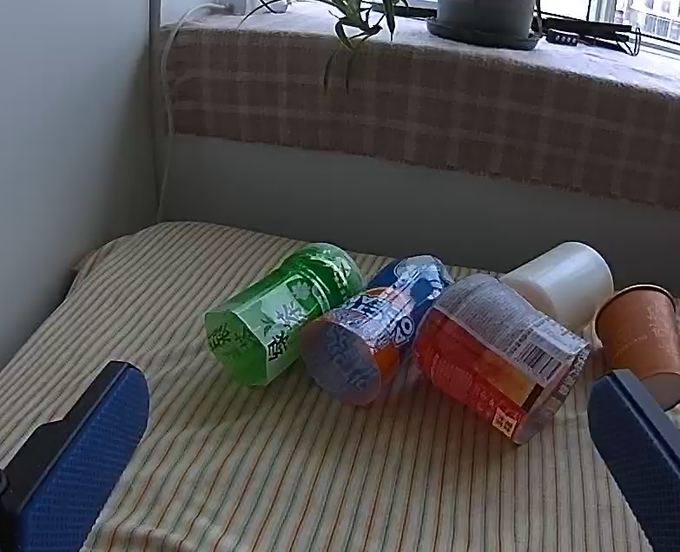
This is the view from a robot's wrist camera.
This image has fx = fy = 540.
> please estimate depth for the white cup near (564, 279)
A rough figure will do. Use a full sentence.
The distance between the camera and the white cup near (564, 279) comes out to 384 millimetres.
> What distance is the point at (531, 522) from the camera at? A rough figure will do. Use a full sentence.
The estimated depth of the point at (531, 522) from the camera is 280 millimetres.
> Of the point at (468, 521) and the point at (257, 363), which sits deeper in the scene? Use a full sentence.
Of the point at (468, 521) and the point at (257, 363), the one sitting further away is the point at (257, 363).
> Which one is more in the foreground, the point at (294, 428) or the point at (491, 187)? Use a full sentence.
Checking the point at (294, 428) against the point at (491, 187), the one with less depth is the point at (294, 428).
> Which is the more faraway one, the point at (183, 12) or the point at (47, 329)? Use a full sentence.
Given the point at (183, 12) and the point at (47, 329), the farther one from the lens is the point at (183, 12).
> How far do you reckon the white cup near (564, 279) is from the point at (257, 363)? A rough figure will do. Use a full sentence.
The segment joining the white cup near (564, 279) and the point at (257, 363) has a length of 233 millimetres.
